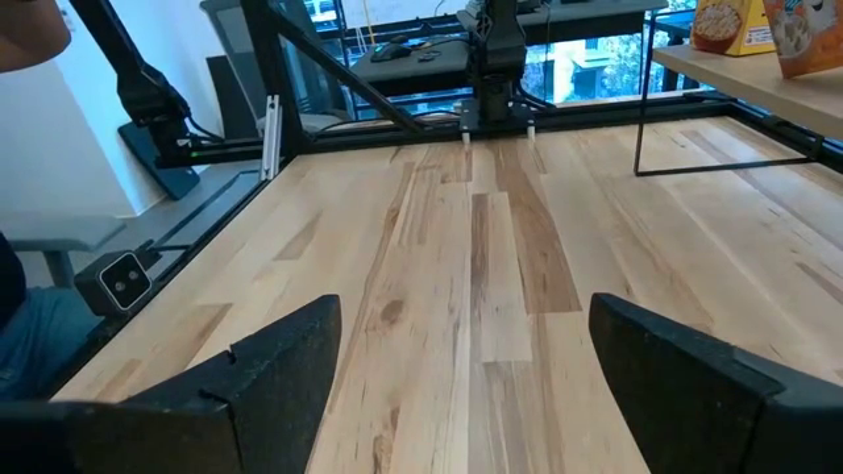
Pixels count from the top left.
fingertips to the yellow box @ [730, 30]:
41 centimetres
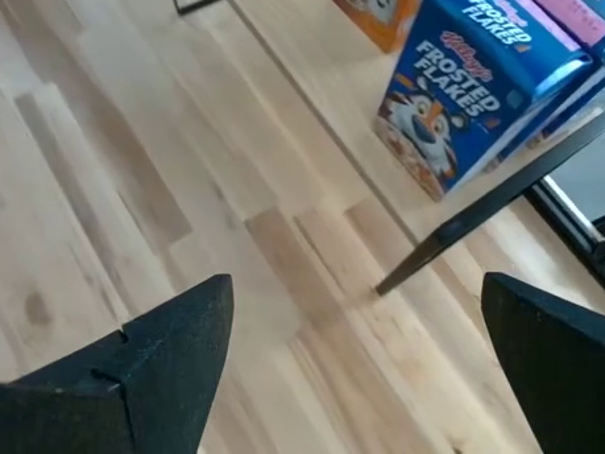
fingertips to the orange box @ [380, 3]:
26 centimetres
